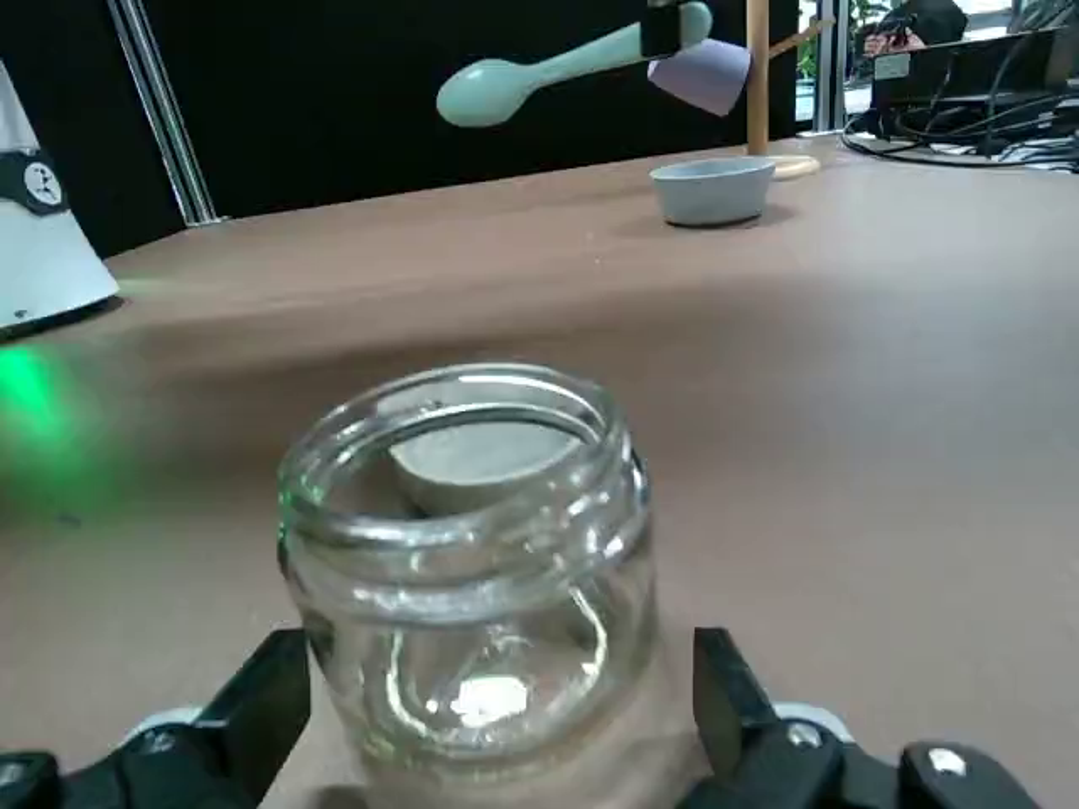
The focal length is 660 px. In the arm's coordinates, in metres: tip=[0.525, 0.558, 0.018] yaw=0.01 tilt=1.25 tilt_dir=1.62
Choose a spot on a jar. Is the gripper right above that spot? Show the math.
Jar: pixel (481, 632)
Going straight down, the gripper lands at: (506, 635)
Offset right in the picture ≈ -0.005 m
Offset up in the picture ≈ -0.002 m
Picture right, in the arm's axes = (cos(yaw), sin(yaw)) = (cos(0.01), sin(0.01)) = (1.000, 0.010)
Picture up, in the arm's axes = (-sin(yaw), cos(yaw)) = (-0.010, 1.000)
Move = offset right * picture right + offset up * picture up = -0.005 * (1.000, 0.010) + (-0.002) * (-0.010, 1.000) = (-0.005, -0.002) m
New position = tip + move = (0.525, 0.558) + (-0.005, -0.002) = (0.520, 0.556) m
Length of the move = sqrt((-0.005)^2 + (-0.002)^2) = 0.005 m
Lined up (within 0.02 m)? 0.005 < 0.02, so yes
